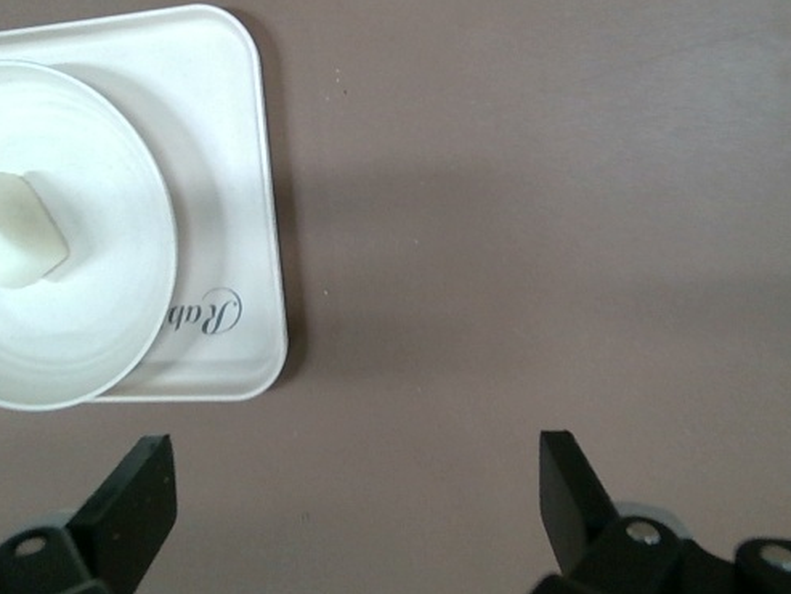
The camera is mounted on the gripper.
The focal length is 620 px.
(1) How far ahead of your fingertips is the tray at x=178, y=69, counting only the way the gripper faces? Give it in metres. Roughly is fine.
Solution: about 0.20 m
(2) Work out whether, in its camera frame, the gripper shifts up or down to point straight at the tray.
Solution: up
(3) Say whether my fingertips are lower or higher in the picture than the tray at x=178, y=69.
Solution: lower
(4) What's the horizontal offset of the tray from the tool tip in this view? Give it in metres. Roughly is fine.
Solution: 0.11 m to the left
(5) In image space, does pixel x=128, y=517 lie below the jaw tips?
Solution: yes
